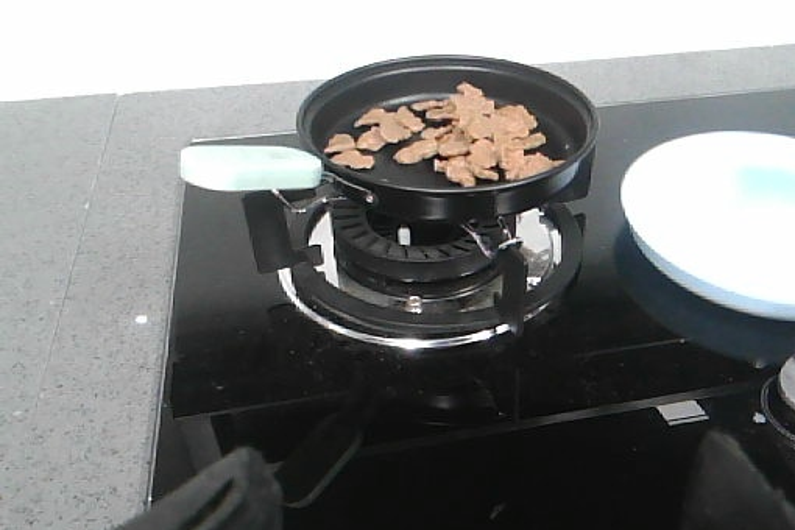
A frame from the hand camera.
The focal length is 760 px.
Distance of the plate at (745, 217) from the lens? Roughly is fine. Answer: Roughly 50 cm from the viewpoint.
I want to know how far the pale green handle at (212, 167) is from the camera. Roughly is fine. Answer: Approximately 31 cm.
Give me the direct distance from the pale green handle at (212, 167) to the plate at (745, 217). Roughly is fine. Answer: About 34 cm apart.
